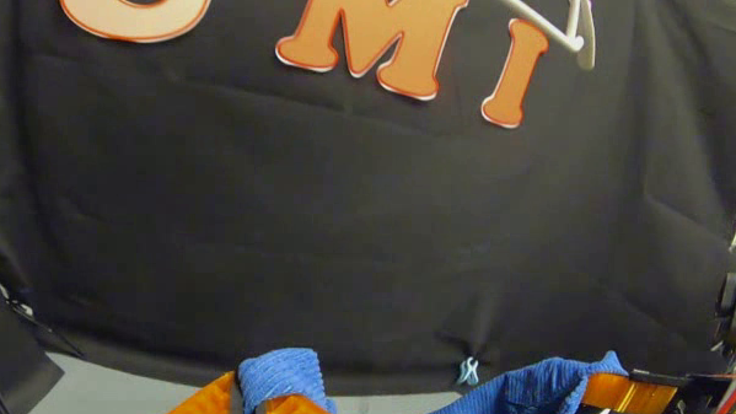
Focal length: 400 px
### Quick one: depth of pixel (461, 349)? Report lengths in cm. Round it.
Approximately 135 cm.

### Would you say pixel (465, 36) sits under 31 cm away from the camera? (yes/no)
No.

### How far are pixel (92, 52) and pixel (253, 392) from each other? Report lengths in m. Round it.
Approximately 0.72 m.

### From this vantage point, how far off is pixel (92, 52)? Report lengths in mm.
Approximately 524 mm.

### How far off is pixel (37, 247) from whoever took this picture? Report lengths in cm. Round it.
Approximately 70 cm.

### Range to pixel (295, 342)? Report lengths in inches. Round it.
Approximately 44 in.

